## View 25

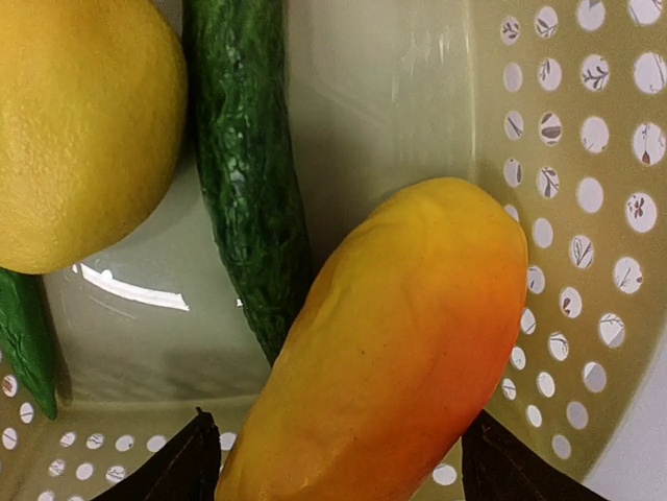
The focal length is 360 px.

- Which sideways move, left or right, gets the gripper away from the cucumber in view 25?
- Right
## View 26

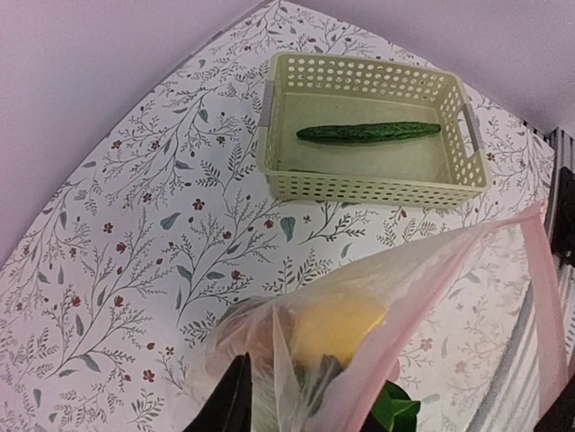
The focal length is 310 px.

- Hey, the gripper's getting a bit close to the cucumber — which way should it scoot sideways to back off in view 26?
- Left
